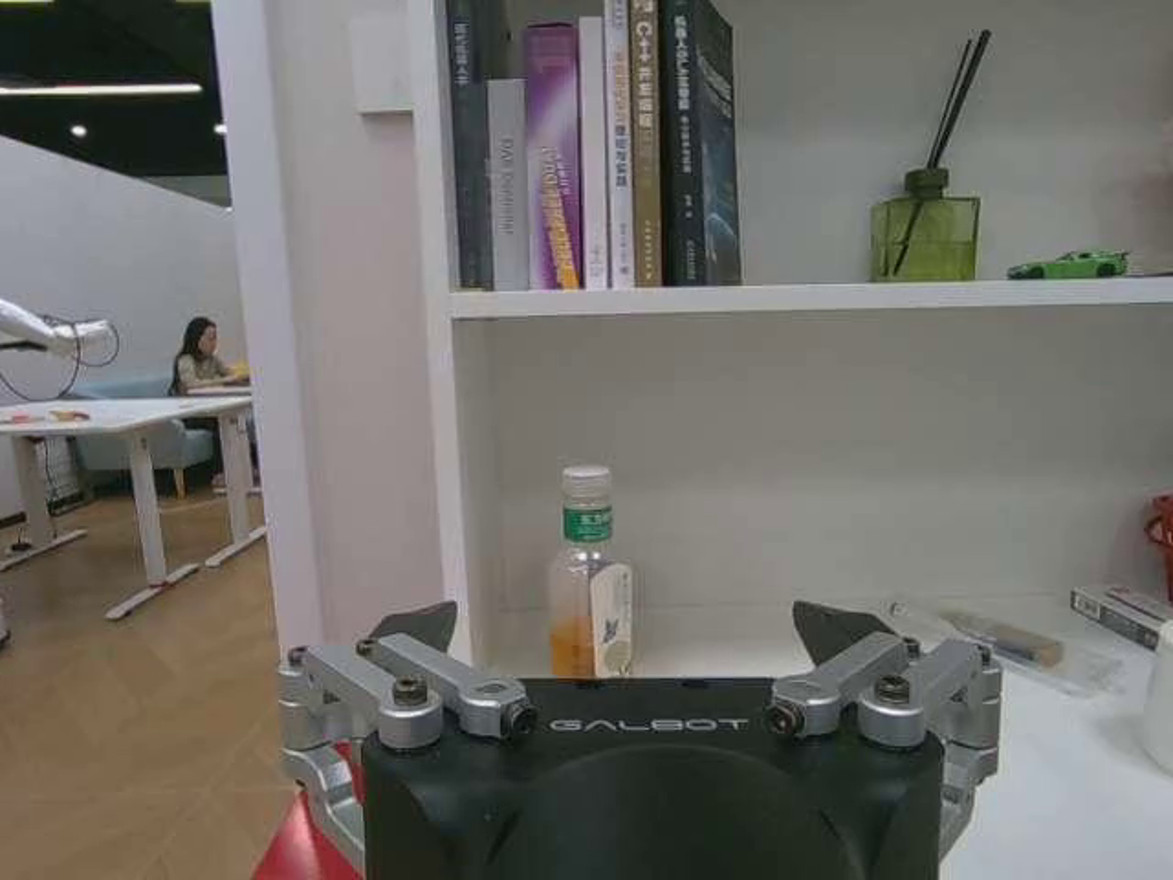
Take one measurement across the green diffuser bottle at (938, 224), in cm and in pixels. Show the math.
Real span ≈ 10.0 cm
Endpoints: (871, 224), (977, 224)
Span in pixels = 977 - 871 = 106 px
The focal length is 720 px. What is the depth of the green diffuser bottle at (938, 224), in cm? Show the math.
Depth = focal length × real span / span in pixels = 720 × 10.0 / 106 = 67.9 cm
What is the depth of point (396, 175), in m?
0.74
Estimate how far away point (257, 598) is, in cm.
288.8
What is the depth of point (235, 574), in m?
3.16
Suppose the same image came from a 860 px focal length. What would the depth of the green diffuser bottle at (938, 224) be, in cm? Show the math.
Depth = focal length × real span / span in pixels = 860 × 10.0 / 106 = 81.1 cm
